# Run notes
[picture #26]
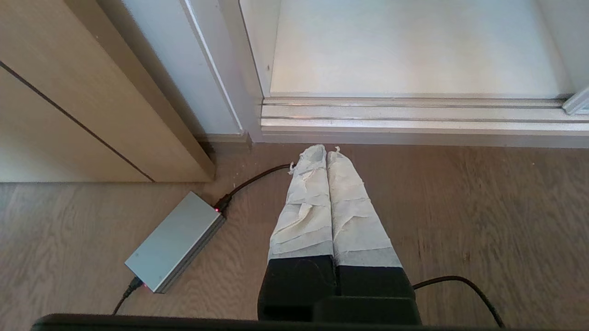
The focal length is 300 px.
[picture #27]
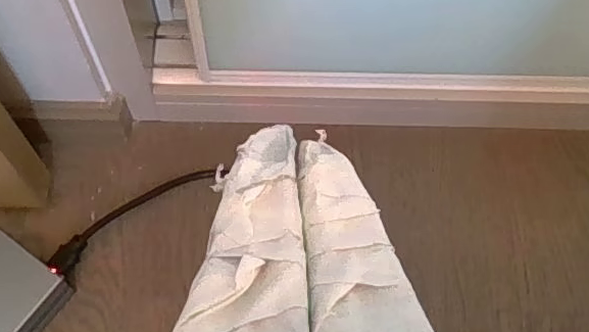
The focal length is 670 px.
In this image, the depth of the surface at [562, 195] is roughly 79.7 cm.
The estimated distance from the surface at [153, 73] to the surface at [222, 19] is 14.4 cm.
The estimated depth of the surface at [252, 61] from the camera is 74.5 cm.
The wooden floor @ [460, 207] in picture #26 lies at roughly 72.4 cm from the camera.
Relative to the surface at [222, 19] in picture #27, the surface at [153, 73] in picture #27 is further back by 10.2 cm.
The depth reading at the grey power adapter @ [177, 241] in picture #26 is 67.0 cm.
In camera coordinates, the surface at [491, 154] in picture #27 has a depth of 81.5 cm.
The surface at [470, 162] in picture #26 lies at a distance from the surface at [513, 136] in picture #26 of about 11.9 cm.
